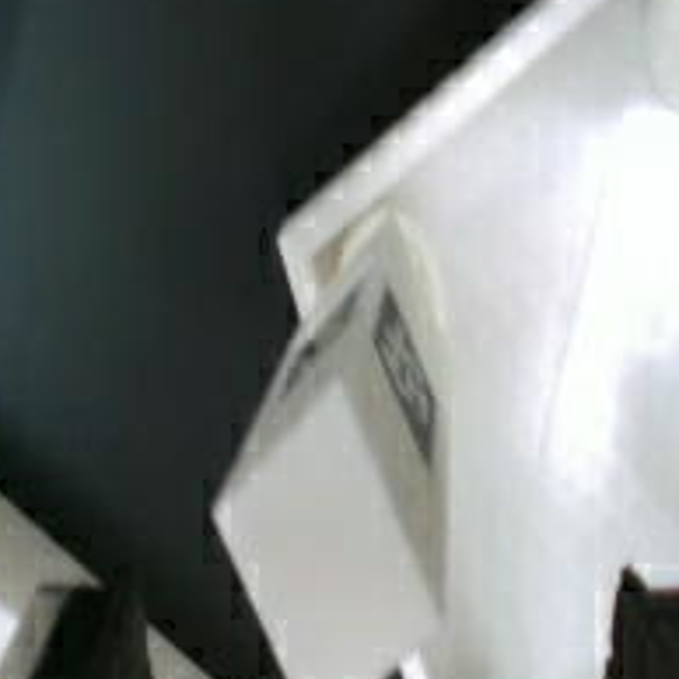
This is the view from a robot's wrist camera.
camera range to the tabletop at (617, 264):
19.5 cm
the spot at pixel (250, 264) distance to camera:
19.3 cm
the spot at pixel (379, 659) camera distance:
10.7 cm
